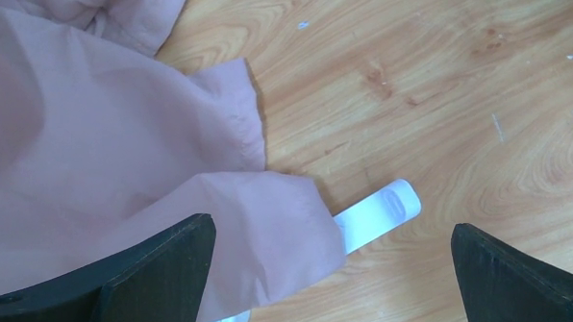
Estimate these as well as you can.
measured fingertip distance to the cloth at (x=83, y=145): 25 cm
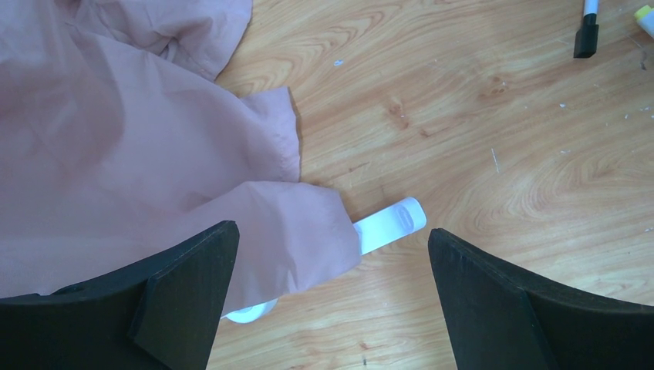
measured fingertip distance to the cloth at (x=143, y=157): 23 cm
